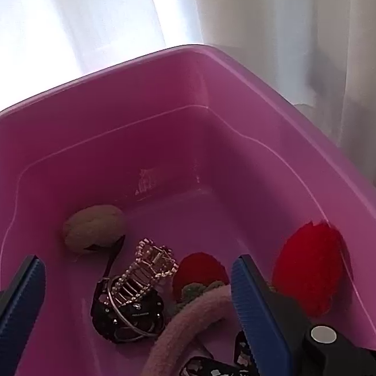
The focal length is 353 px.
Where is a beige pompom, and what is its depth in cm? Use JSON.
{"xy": [94, 225], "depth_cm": 34.1}
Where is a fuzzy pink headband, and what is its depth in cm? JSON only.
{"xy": [165, 352], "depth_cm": 24.2}
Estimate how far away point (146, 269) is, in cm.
29.0
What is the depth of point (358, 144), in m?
0.28
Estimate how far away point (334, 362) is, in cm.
6.2
